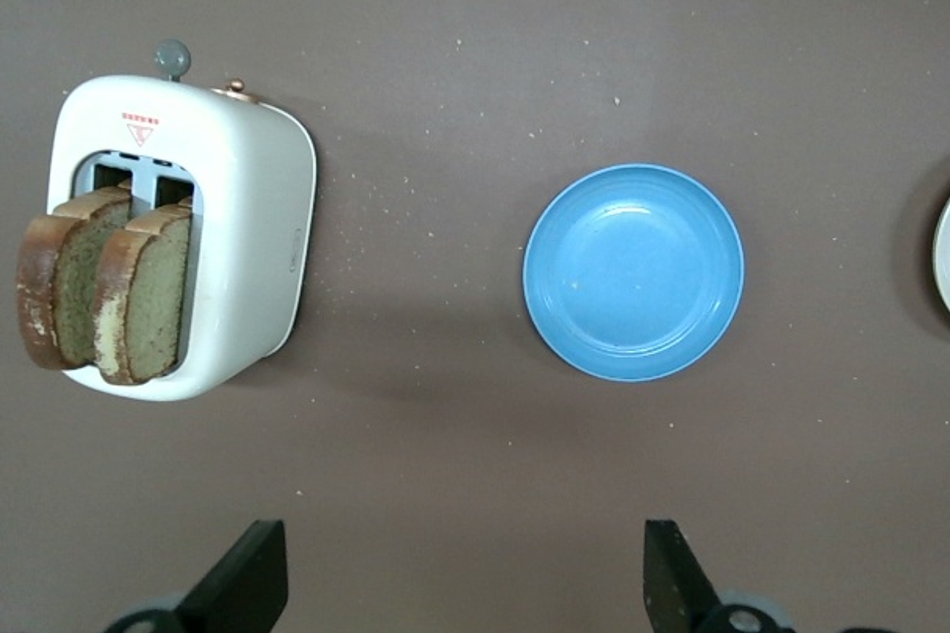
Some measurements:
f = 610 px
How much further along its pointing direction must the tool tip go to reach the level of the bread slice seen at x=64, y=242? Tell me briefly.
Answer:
It's 18.7cm.
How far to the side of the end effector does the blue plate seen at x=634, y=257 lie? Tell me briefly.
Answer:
Just about 12.9cm to the right.
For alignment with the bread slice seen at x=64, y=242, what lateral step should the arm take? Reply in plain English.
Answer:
24.3cm to the left to line up with the bread slice seen at x=64, y=242.
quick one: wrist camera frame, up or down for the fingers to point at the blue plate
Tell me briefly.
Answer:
Shift up, then it points at the blue plate.
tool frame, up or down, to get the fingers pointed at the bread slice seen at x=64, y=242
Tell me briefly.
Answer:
Go up.
